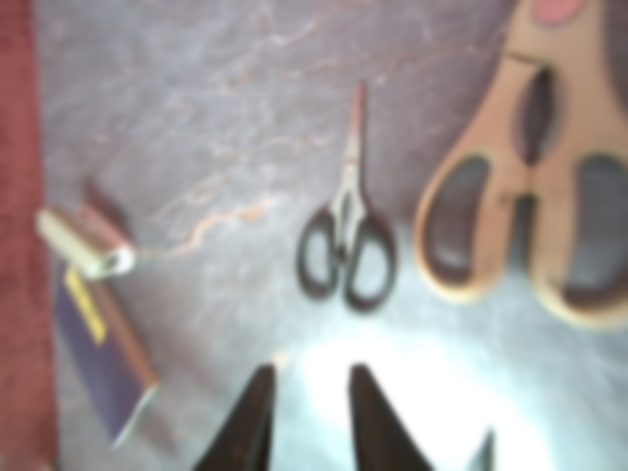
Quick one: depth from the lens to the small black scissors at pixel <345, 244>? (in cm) 15.9 centimetres
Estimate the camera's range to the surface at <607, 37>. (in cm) 10.2 centimetres
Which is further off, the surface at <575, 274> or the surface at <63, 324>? The surface at <63, 324>
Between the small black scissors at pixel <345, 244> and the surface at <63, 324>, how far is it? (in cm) 40.2 centimetres
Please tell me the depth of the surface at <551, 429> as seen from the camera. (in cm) 12.2 centimetres
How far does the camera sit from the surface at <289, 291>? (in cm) 18.1 centimetres
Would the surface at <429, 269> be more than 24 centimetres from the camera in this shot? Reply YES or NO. NO
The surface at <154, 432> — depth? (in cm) 27.8 centimetres
